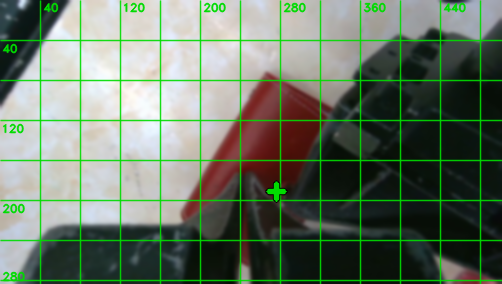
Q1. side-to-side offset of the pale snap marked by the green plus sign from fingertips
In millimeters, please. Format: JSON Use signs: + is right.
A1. {"right_mm": 19}

